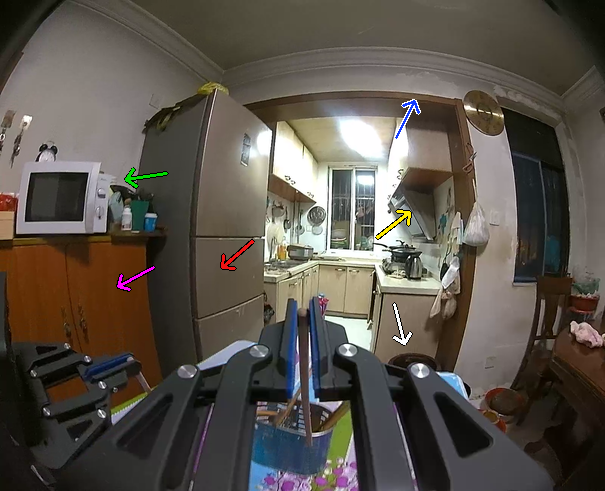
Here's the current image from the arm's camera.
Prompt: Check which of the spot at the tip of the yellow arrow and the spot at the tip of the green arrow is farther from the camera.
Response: the spot at the tip of the yellow arrow

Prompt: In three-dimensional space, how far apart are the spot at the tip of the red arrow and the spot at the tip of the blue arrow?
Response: 158.8 centimeters

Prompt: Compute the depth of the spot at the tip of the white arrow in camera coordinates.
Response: 156.5 centimeters

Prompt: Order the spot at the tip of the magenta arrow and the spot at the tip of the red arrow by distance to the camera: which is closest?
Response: the spot at the tip of the magenta arrow

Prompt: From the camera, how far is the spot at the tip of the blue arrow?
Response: 121.4 centimeters

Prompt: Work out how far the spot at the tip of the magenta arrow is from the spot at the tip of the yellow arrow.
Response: 255.8 centimeters

